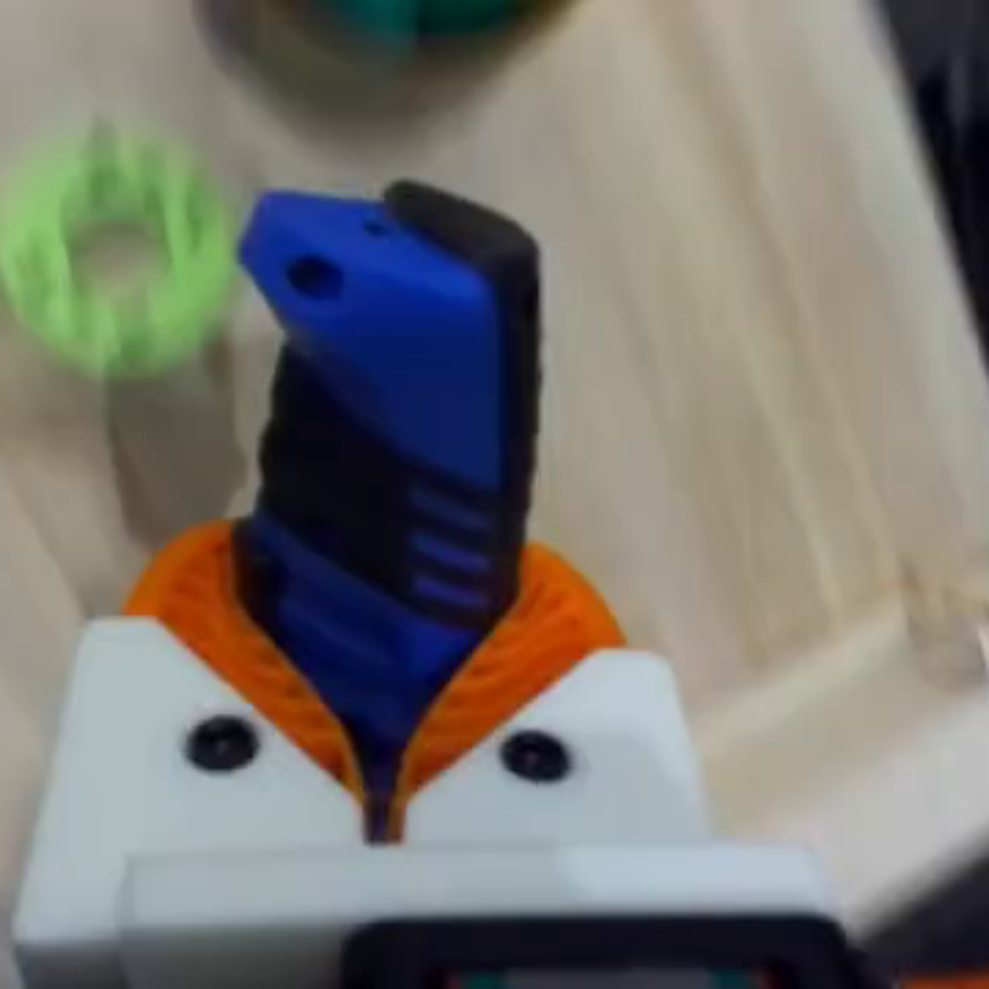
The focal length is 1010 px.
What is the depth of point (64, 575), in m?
0.395
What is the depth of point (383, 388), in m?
0.153
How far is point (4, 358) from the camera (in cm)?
38.1
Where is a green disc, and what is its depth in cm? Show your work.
Pixel: (116, 182)
Edge pixels: (67, 153), (173, 364)
Size in pixels = sqrt((173 - 67)^2 + (364 - 153)^2) = 236 px
Actual size: about 8.4 cm
Depth = focal length * actual size / size in pixels = 1010 * 8.4 / 236 = 35.9 cm
